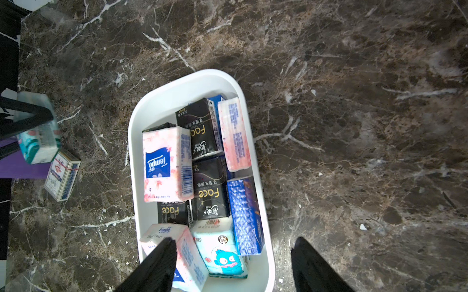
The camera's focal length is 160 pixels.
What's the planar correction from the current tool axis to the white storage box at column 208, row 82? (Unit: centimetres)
left: 2.9 cm / up: 6.8 cm
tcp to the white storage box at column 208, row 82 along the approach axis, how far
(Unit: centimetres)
14.7 cm
